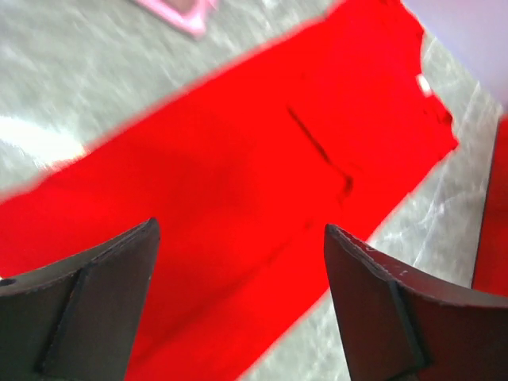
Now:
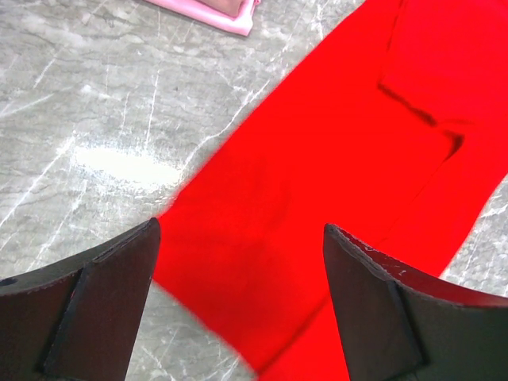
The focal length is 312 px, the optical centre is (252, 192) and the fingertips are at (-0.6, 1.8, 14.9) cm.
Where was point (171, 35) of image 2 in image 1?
[115, 16]
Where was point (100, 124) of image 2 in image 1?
[17, 91]
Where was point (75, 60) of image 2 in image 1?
out of view
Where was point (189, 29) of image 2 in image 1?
[136, 15]
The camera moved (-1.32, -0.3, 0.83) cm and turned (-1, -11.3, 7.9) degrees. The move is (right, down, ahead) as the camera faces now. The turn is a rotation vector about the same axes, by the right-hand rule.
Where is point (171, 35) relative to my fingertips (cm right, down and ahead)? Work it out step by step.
Match in image 1: (115, 16)
Lens distortion: small, but there's too little parallax to triangulate reliably
Estimated depth: about 29.4 cm
Right of the camera: about -7.7 cm
Down from the camera: about -15.0 cm
Offset = (right, down, depth) - fingertips = (-7.7, -15.0, 29.4) - (-0.6, 1.8, 14.9) = (-7.1, -16.8, 14.5) cm
Would closing now pinch that exact spot? no
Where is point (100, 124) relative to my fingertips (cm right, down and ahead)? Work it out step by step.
Match in image 1: (17, 91)
Lens distortion: small
Without the rotation = (17, 91) rotated by (1, 11.3, -7.9) degrees = (91, 123)
Shift in x = 91 - 100 = -9 px, too small to triangulate
Estimated depth: about 27.2 cm
Right of the camera: about -13.4 cm
Down from the camera: about -6.0 cm
Offset = (right, down, depth) - fingertips = (-13.4, -6.0, 27.2) - (-0.6, 1.8, 14.9) = (-12.8, -7.8, 12.3) cm
Would closing now pinch that exact spot? no
